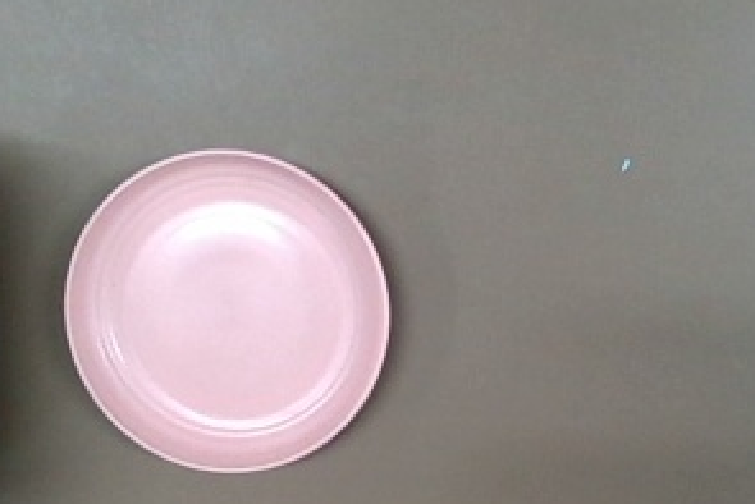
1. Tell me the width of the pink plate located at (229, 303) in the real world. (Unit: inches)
7.8 in wide.
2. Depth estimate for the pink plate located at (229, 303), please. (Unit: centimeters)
It's about 62.2 cm away.
